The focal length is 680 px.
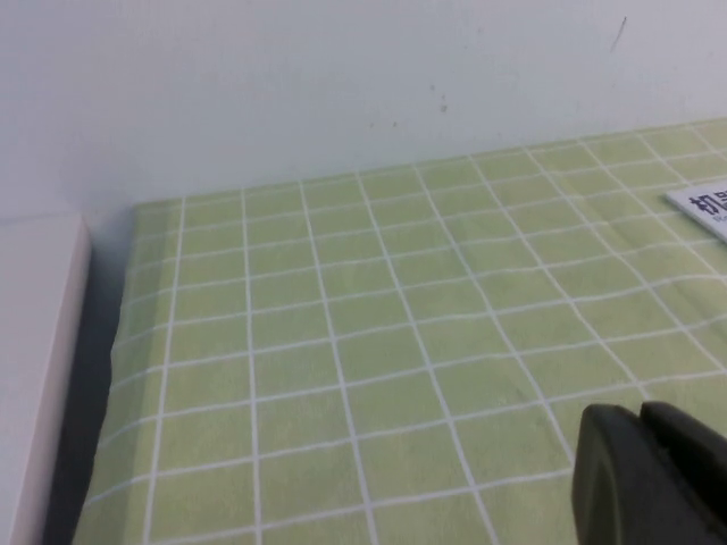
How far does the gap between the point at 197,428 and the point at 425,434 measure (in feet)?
0.393

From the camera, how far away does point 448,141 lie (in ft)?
1.956

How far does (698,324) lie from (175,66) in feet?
1.314

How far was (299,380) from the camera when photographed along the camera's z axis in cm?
38.6

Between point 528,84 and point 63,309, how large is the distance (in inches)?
15.89

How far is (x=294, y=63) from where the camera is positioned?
0.533 m

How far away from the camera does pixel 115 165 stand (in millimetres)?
558

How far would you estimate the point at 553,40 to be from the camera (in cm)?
55.8

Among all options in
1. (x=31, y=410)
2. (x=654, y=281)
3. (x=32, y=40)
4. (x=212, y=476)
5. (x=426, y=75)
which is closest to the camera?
(x=212, y=476)

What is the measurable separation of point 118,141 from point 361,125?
0.195 metres

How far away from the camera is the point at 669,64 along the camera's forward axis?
58.8 cm

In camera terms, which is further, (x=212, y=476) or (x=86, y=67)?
(x=86, y=67)

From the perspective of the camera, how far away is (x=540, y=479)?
319 millimetres

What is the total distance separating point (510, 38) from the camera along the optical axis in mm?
550

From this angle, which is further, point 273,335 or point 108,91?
point 108,91

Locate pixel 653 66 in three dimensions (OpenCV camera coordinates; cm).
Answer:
(25.0, -18.3, 58.7)

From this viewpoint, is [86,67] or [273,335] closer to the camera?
[273,335]

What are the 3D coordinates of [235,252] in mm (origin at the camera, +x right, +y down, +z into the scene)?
(-91, -21, 504)

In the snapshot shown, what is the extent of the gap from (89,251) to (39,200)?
5.7 centimetres

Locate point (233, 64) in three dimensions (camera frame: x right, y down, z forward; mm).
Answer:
(-96, -166, 525)

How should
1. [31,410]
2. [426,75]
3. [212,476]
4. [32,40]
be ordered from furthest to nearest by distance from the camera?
[426,75] → [32,40] → [31,410] → [212,476]

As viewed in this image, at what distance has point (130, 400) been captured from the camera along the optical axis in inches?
15.17

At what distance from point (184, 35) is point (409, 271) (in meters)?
0.241
